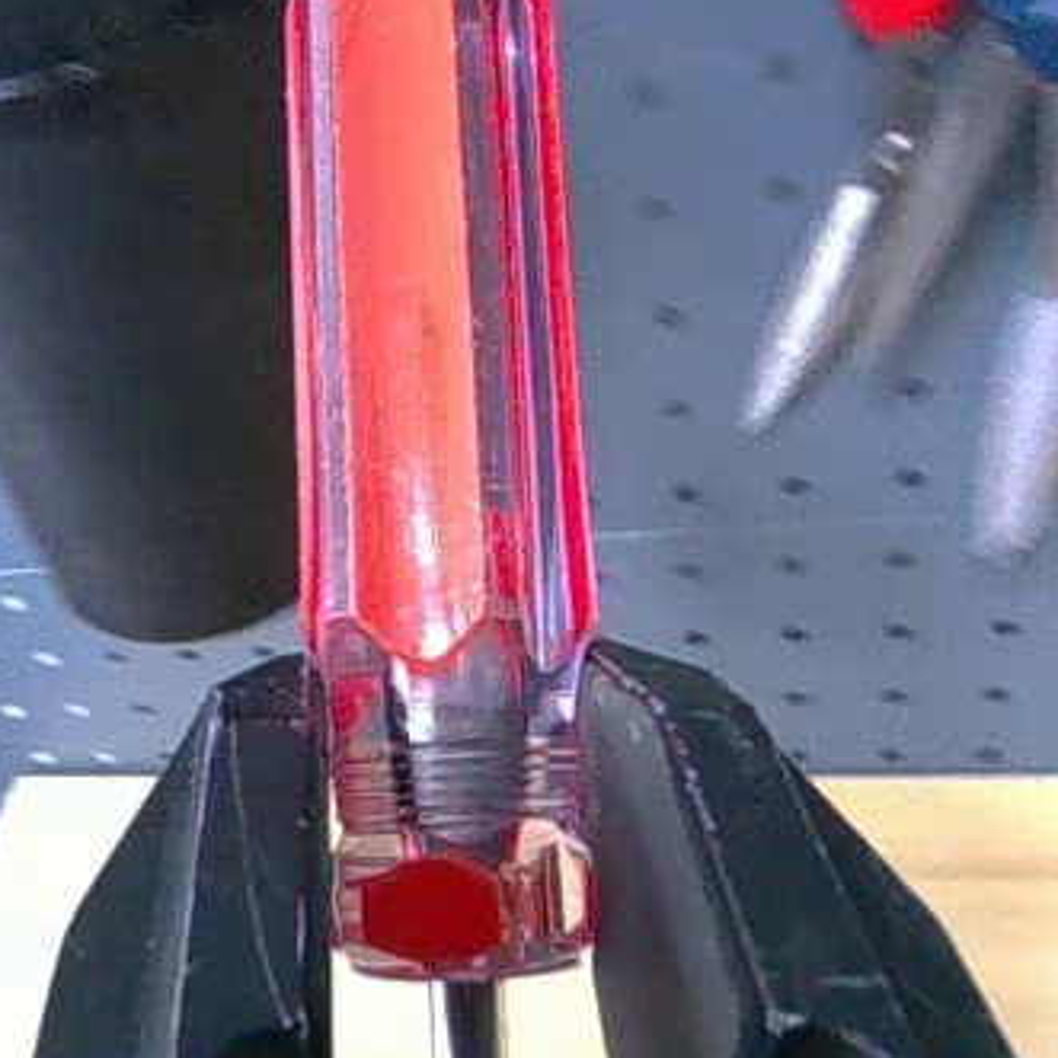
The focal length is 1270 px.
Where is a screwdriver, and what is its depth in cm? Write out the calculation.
Position in the image: (449, 560)
Opposite edges: (301, 602), (592, 595)
Span in pixels = √((592 − 301)² + (602 − 595)²) = 291 px
True span ≈ 2.4 cm
Depth = focal length × true span ÷ span in pixels = 1270 × 2.4 ÷ 291 = 10.5 cm
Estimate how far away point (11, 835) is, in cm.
41.7
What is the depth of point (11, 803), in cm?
42.7
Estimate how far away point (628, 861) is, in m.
0.09
